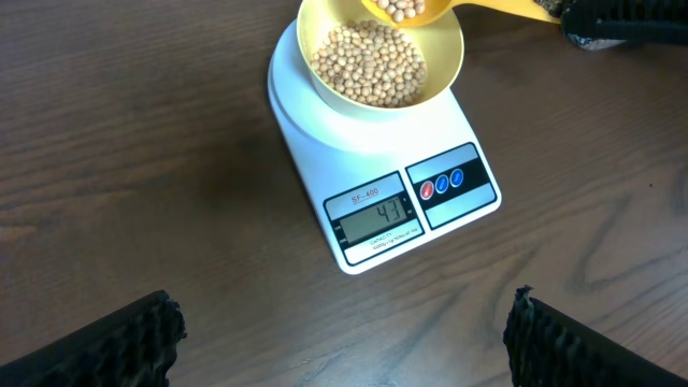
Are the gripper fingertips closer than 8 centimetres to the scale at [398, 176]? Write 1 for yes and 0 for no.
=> 0
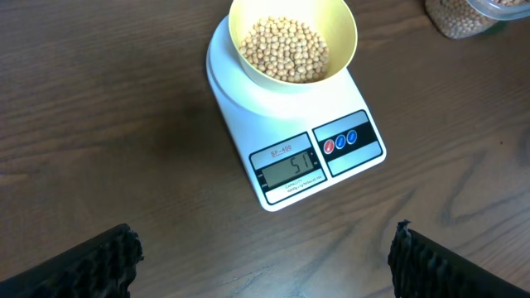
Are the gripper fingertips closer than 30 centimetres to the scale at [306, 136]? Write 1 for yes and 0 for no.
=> 1
